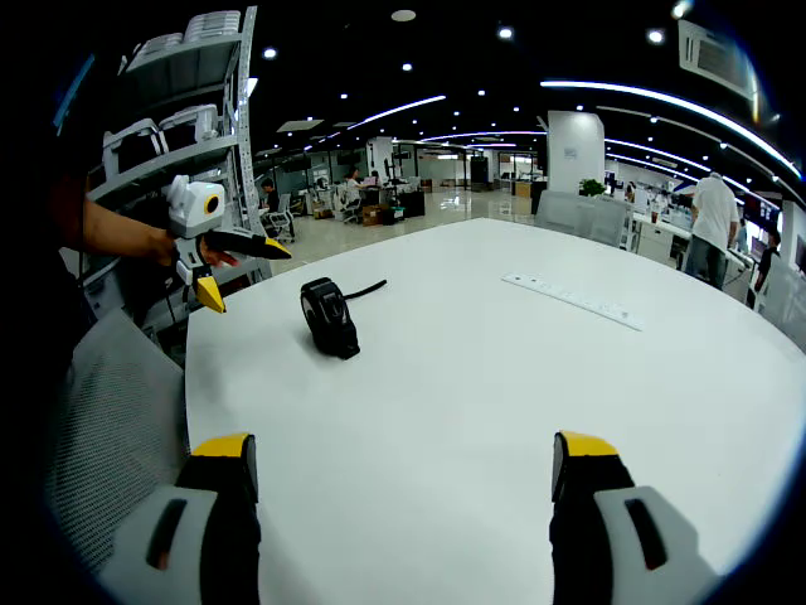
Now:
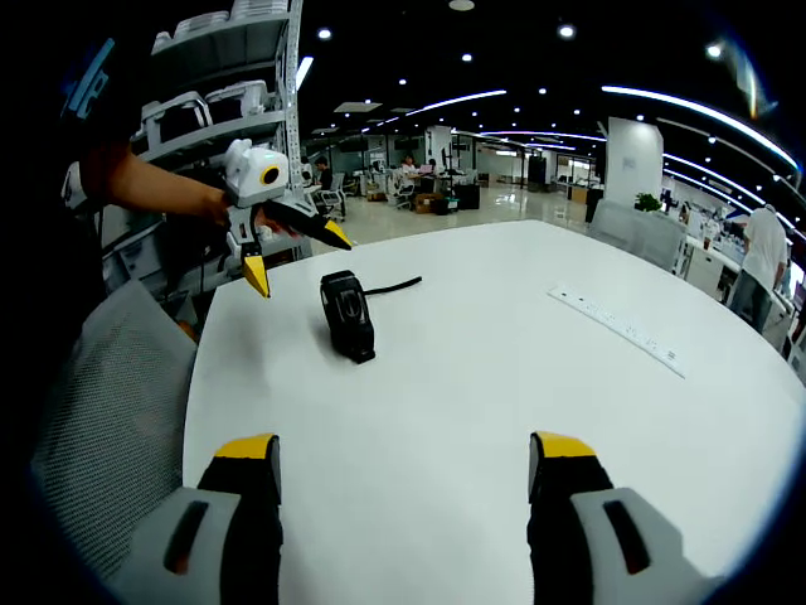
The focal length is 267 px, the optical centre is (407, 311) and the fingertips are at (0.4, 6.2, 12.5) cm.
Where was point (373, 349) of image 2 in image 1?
[358, 345]
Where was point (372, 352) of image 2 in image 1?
[357, 347]
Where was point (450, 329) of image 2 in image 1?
[422, 321]
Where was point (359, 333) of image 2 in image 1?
[343, 332]
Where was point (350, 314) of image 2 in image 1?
[335, 314]
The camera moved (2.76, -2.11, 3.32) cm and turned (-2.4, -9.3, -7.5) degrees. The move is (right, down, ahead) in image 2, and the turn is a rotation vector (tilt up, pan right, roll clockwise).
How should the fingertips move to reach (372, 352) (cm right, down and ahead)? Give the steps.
In image 1: (357, 347)
Lens distortion: small
Corrected for the turn = (357, 347) rotated by (2.4, 9.3, 7.5) degrees = (397, 331)
Parallax in x = 397 - 372 = 25 px
Pixels from centre = 397 - 407 = -10 px
Depth = (focal length · move right - pixels from centre · move ahead) / parallax = (267 · 2.76 - (-10) · 3.32) / 25 = (736.92 - (-33.2)) / 25 = 770.12 / 25 = 30.8 cm
Right of the camera ≈ -4.2 cm
Down from the camera ≈ 4.8 cm
Offset = (right, down, depth) - fingertips = (-4.2, 4.8, 30.8) - (0.4, 6.2, 12.5) = (-4.6, -1.4, 18.3) cm
Between the fingers? no
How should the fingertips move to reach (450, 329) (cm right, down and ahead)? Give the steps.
In image 1: (422, 321)
Lens distortion: small
Corrected for the turn = (422, 321) rotated by (2.4, 9.3, 7.5) degrees = (465, 315)
Parallax in x = 465 - 450 = 15 px
Pixels from centre = 465 - 407 = 58 px
Depth = (focal length · move right - pixels from centre · move ahead) / parallax = (267 · 2.76 - 58 · 3.32) / 15 = (736.92 - 192.56) / 15 = 544.36 / 15 = 36.3 cm
Right of the camera = (x - centre x) · depth / focal length = (450 - 407) · 36.3 / 267 = 5.8 cm
Down from the camera = (y - centre y) · depth / focal length = (329 - 311) · 36.3 / 267 = 2.4 cm
Offset = (right, down, depth) - fingertips = (5.8, 2.4, 36.3) - (0.4, 6.2, 12.5) = (5.4, -3.8, 23.8) cm
Between the fingers? no
